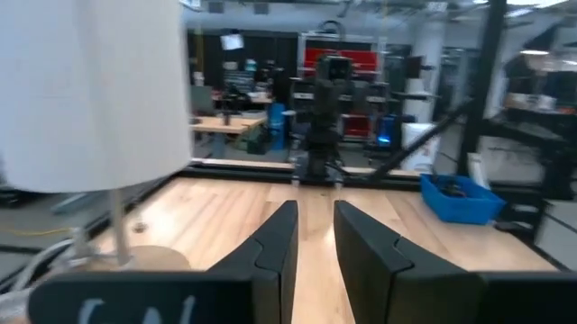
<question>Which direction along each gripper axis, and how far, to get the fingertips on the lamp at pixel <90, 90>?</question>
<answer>Left by 15.5cm / up by 3.5cm / forward by 11.7cm</answer>
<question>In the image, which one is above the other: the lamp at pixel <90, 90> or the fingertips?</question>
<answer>The lamp at pixel <90, 90></answer>
